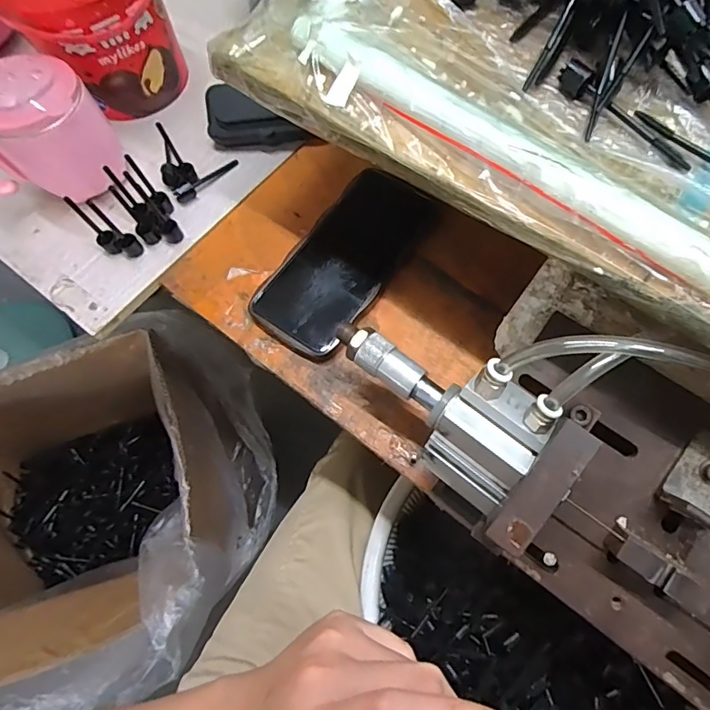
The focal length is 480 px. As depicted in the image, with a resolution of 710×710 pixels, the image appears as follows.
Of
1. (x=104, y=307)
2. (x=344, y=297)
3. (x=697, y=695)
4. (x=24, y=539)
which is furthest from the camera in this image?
(x=24, y=539)

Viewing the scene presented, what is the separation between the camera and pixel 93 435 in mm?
1020

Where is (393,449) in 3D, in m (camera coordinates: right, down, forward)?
(0.030, 0.066, 0.340)

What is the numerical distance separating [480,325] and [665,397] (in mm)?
135

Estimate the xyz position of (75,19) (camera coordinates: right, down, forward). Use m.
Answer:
(-0.206, -0.254, 0.385)

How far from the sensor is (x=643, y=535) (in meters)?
0.266

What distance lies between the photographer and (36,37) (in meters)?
0.418

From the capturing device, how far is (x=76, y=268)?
428mm

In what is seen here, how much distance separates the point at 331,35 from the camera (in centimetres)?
26.9

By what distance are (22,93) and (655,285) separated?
16.85 inches

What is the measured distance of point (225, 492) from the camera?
0.681m

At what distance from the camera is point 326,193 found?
16.46 inches

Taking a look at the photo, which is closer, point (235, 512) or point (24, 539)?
point (235, 512)

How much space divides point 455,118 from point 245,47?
0.461ft

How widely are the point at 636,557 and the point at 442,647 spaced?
26.7cm

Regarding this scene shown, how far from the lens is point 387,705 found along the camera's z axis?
0.167m

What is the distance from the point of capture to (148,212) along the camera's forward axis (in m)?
0.417

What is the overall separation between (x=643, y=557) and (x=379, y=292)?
0.813 ft

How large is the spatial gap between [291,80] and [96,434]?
3.037 feet

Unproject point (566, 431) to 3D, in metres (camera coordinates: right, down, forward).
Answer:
(0.105, 0.037, 0.225)

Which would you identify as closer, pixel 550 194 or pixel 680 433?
pixel 550 194

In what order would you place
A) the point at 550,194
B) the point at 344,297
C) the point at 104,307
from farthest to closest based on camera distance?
the point at 104,307, the point at 344,297, the point at 550,194
